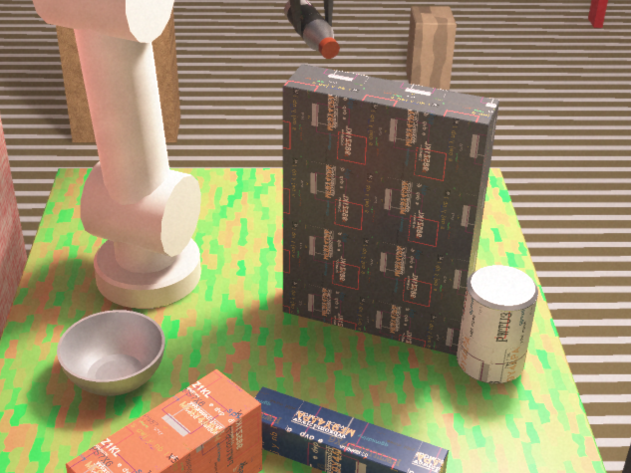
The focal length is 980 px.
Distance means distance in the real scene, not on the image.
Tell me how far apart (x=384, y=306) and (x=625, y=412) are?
3.615 feet

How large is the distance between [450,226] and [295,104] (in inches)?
7.84

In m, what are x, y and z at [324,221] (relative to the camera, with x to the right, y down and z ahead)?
(0.010, -0.016, 1.043)

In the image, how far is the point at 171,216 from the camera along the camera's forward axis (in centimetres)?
108.7

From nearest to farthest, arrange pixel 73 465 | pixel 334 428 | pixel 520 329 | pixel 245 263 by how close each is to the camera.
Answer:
pixel 73 465, pixel 334 428, pixel 520 329, pixel 245 263

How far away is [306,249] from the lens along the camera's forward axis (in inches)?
42.26

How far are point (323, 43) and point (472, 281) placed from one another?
58.2 cm

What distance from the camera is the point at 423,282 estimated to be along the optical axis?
1042 millimetres

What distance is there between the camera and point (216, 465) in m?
0.887

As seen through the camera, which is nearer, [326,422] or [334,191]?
[326,422]

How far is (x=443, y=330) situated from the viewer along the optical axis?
3.509ft

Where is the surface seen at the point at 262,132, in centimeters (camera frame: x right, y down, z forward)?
(-15.5, -30.5, 287.9)

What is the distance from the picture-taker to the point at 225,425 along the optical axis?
87.3cm

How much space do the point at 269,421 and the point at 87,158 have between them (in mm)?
1931

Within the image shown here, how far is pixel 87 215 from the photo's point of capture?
1100 mm

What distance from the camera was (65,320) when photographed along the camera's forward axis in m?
1.121

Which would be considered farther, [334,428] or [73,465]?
[334,428]
